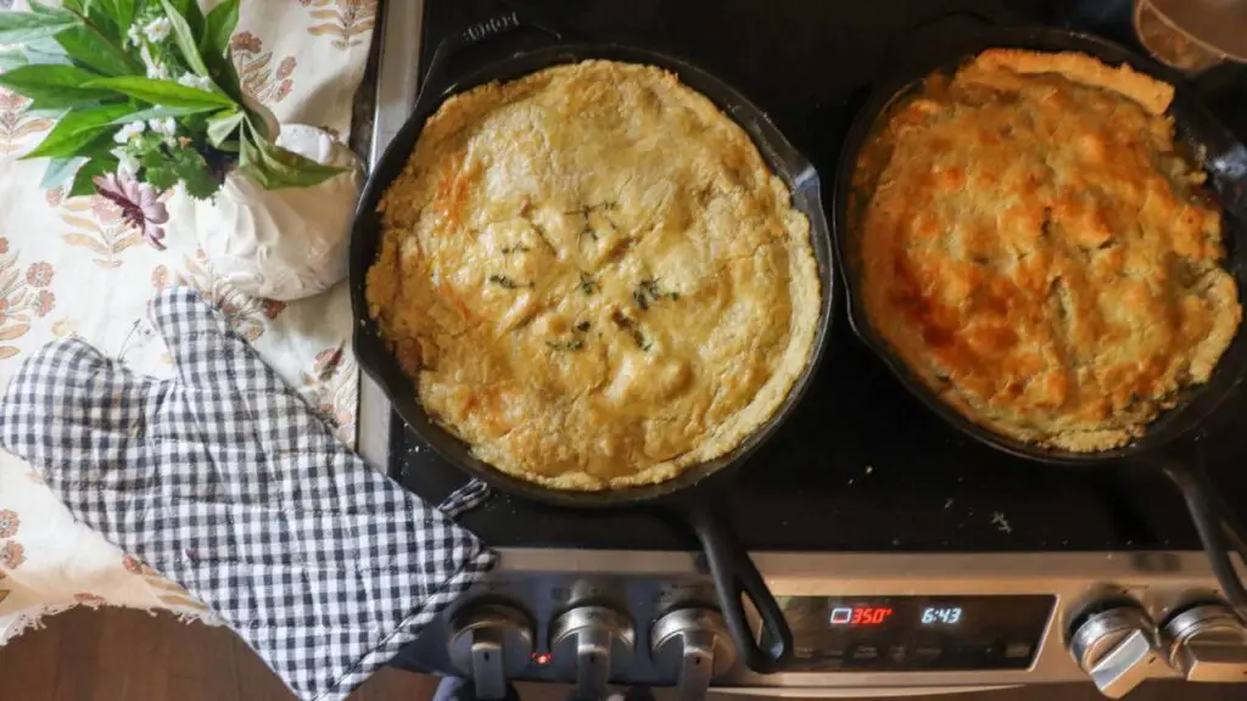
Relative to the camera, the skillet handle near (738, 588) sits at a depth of 720 mm.
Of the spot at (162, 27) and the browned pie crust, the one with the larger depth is the browned pie crust.
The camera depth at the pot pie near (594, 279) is 790 mm.
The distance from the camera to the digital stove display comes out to 784 mm.
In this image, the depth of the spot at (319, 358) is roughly 823 mm.
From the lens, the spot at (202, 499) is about 769 mm away.
